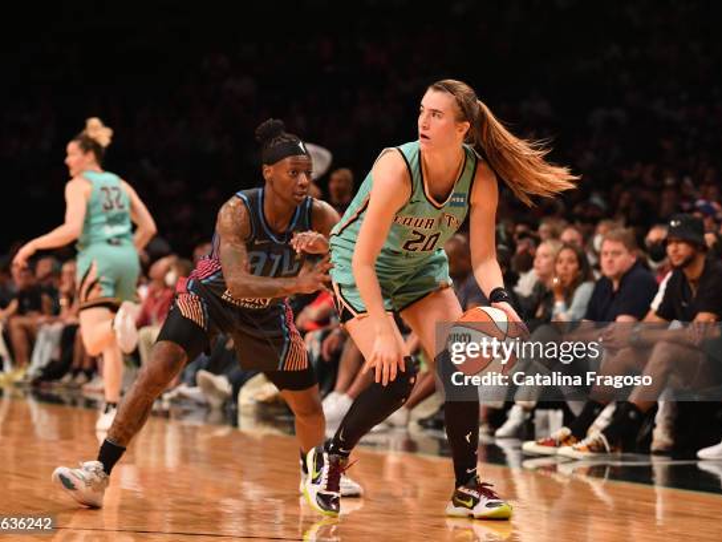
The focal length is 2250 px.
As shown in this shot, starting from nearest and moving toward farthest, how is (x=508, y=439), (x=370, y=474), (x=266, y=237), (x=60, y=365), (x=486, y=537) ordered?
(x=486, y=537), (x=266, y=237), (x=370, y=474), (x=508, y=439), (x=60, y=365)

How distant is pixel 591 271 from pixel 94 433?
3.36m

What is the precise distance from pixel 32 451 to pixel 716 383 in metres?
3.77

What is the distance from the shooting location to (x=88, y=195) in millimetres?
14450

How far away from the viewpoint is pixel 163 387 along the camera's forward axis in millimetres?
9339

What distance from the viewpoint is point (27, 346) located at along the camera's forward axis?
944 inches

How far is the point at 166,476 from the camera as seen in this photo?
10.9 m

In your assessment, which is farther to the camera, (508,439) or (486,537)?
(508,439)

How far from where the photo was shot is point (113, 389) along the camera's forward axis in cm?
1460

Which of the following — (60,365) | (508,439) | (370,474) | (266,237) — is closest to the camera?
(266,237)

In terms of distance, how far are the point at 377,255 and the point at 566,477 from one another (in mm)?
2907

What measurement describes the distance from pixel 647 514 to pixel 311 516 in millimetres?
1353

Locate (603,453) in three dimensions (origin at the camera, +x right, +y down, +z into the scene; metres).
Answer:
(1.36, 1.02, 12.61)

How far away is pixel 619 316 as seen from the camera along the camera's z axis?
13354mm

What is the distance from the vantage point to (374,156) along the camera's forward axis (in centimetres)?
2791

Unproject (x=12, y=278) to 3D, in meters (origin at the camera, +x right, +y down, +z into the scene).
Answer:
(-3.92, 0.08, 25.34)

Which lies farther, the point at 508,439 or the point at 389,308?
the point at 508,439

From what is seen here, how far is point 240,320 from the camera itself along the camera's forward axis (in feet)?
31.5

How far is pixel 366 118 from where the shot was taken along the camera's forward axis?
28.2 m

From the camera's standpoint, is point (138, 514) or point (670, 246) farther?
point (670, 246)

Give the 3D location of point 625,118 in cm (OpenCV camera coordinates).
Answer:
(278, -160, 2365)

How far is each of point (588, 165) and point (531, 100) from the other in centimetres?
366

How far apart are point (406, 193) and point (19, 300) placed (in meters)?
16.4
